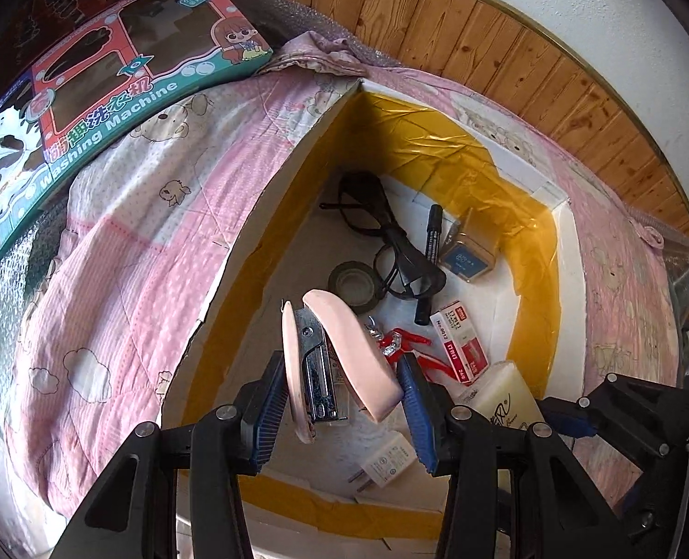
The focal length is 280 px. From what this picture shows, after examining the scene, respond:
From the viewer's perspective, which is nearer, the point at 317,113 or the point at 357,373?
the point at 357,373

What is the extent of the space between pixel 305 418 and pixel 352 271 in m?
0.169

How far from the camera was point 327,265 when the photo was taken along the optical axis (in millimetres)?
256

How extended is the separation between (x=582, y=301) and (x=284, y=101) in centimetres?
41.0

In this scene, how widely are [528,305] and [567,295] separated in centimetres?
5.3

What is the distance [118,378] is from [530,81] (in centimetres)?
75.4

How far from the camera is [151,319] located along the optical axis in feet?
0.682

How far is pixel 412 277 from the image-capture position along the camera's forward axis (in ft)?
0.755

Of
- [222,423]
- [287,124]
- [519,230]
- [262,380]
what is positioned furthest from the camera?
[287,124]

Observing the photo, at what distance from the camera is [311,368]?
0.104 m

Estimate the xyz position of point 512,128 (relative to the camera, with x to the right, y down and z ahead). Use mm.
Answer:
(332, -302, 433)

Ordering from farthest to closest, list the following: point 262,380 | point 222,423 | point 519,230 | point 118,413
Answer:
point 519,230 → point 118,413 → point 262,380 → point 222,423

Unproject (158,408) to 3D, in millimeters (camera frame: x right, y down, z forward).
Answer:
(-156, 107, 182)

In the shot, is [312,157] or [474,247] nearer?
[312,157]

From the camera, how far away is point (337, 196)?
0.276 m

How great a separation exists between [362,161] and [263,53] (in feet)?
0.715

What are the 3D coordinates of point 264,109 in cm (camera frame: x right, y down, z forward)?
(-10.5, -22.7, 31.8)

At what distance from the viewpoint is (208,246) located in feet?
0.800

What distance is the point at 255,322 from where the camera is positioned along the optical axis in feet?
0.713

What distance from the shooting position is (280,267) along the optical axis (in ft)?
0.768

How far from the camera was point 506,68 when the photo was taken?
356 millimetres

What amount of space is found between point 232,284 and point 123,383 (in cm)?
17.0

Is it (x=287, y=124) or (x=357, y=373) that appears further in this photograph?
(x=287, y=124)
